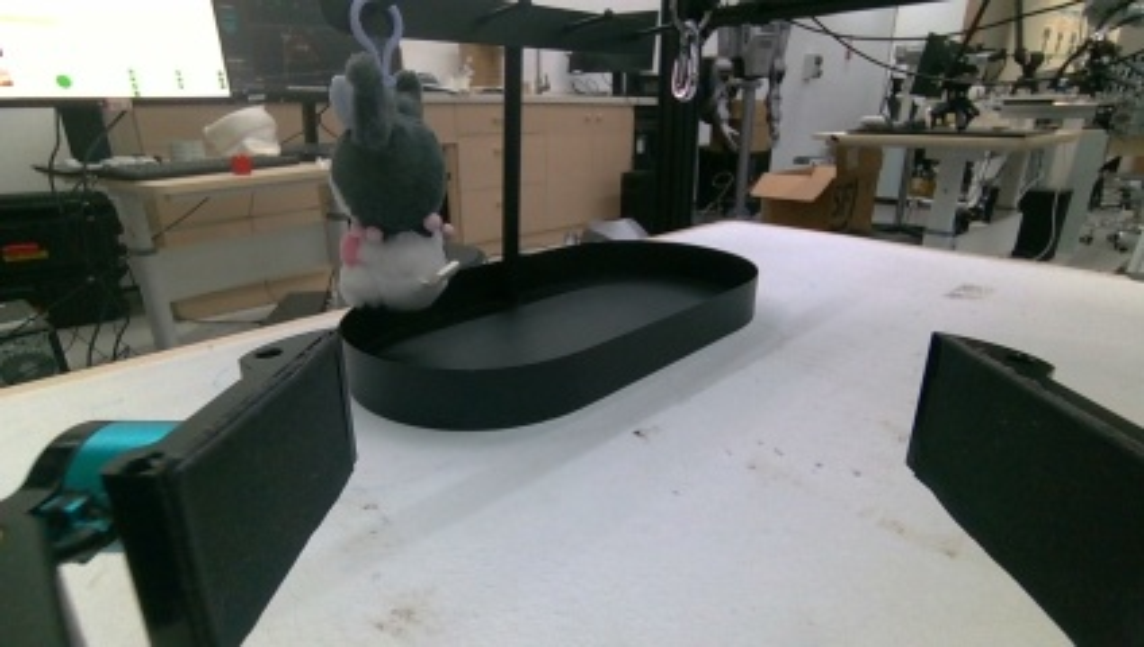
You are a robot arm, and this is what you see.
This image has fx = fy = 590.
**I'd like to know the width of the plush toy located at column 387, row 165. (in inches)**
2.2 in

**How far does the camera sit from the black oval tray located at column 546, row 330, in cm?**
37.9 cm

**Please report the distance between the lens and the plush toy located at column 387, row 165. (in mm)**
288 mm

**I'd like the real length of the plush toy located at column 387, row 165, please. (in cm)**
11.8 cm

